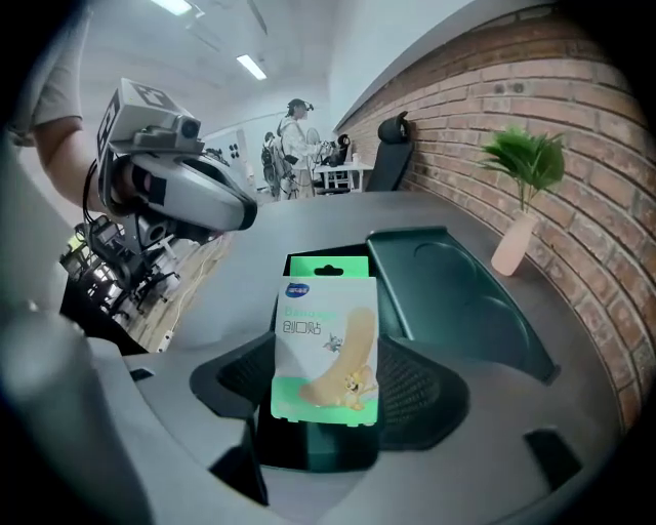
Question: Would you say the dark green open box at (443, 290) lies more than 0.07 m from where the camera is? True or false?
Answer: True

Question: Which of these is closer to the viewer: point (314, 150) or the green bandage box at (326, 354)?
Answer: The green bandage box at (326, 354)

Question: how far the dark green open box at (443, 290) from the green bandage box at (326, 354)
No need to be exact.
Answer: 0.13 m

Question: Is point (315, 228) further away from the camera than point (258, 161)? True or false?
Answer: False

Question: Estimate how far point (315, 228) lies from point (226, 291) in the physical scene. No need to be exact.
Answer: 0.28 m

